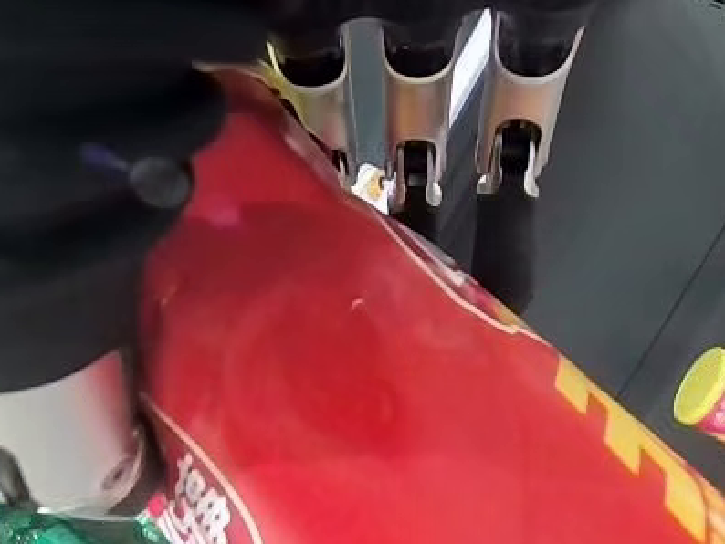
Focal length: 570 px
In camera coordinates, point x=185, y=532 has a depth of 3.6 inches.
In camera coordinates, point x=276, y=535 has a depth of 3.2 inches.
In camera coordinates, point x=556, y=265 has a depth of 28.4 inches.
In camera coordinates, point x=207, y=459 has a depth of 3.4 inches.
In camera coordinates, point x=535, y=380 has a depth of 3.9 inches.
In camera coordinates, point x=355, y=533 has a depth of 3.2 inches.
